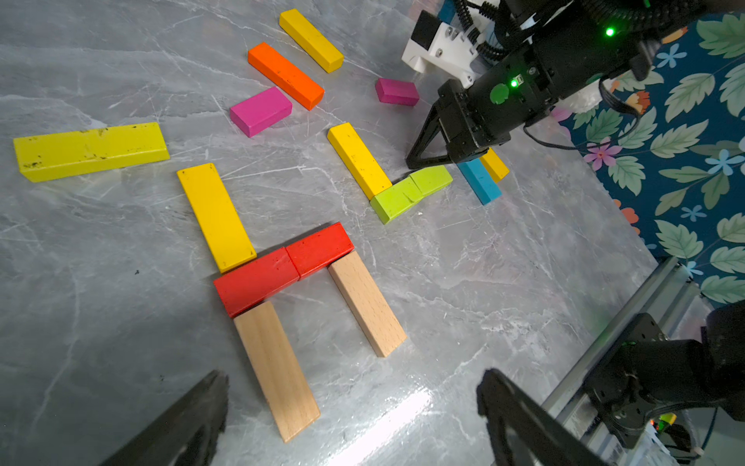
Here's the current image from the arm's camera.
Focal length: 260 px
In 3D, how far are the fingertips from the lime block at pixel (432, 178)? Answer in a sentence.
It measures 0.27 m.
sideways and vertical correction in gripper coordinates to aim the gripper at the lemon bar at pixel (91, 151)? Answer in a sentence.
The sideways and vertical offset from the gripper's axis to the lemon bar at pixel (91, 151) is 0.21 m left and 0.05 m up.
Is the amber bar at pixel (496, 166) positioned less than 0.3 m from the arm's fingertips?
No
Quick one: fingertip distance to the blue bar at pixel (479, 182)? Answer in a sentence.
The blue bar at pixel (479, 182) is 0.33 m away.
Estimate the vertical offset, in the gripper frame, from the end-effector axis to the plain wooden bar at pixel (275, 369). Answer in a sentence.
The TCP, moving up or down in gripper coordinates to center on the plain wooden bar at pixel (275, 369), needs to go 0.08 m down.
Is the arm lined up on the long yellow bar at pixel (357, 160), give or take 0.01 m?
No
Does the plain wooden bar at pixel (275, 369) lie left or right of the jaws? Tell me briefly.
Easy: left.
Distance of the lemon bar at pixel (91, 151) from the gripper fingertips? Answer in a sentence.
It's 0.26 m.
